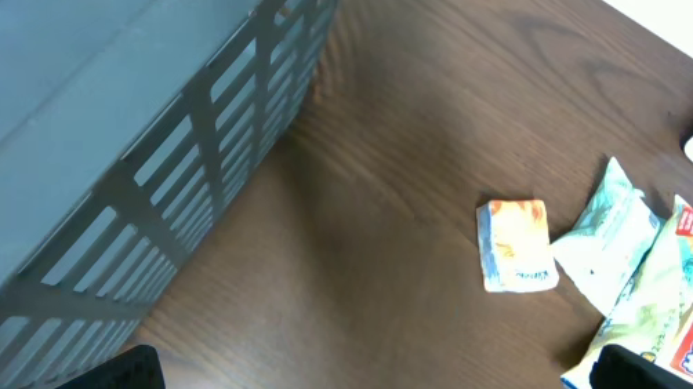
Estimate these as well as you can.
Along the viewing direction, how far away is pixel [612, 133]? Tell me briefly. It's 44.0 centimeters away.
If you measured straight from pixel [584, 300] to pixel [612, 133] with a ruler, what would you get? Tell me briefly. Looks like 17.8 centimeters.
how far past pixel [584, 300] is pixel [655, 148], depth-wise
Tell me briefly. Close to 6.6 centimeters.
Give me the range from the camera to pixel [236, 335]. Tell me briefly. Around 32.7 centimeters.
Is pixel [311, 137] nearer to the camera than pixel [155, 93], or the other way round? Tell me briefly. Pixel [155, 93] is closer to the camera.
